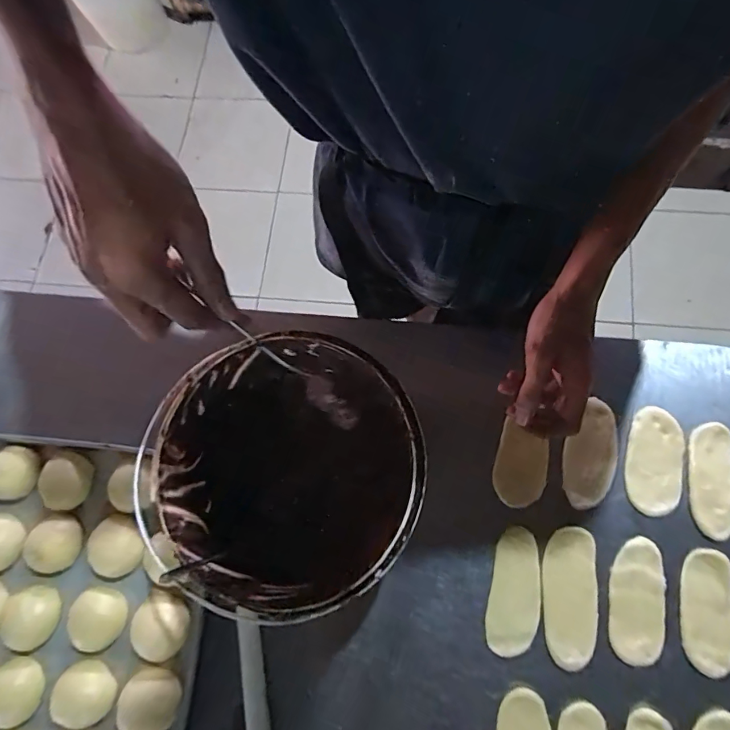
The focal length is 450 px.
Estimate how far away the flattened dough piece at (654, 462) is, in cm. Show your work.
Edges: (657, 406), (649, 516)
Real span ≈ 12.4 cm
Apparent span = √((657 − 649)² + (516 − 406)²) = 110 px
Distance from the camera = focal length × real span / apparent span = 450 × 12.4 / 110 = 50.7 cm
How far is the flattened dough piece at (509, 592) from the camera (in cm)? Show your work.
Edges: (526, 528), (506, 657)
Real span ≈ 14.0 cm
Apparent span = √((526 − 506)² + (657 − 528)²) = 131 px
Distance from the camera = focal length × real span / apparent span = 450 × 14.0 / 131 = 48.1 cm
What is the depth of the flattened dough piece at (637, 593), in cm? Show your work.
Edges: (637, 536), (637, 666)
Real span ≈ 13.8 cm
Apparent span = 666 − 536 = 130 px
Distance from the camera = focal length × real span / apparent span = 450 × 13.8 / 130 = 47.8 cm
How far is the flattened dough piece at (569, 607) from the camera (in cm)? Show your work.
Edges: (567, 526), (573, 671)
Real span ≈ 15.5 cm
Apparent span = √((573 − 567)² + (671 − 526)²) = 145 px
Distance from the camera = focal length × real span / apparent span = 450 × 15.5 / 145 = 48.1 cm
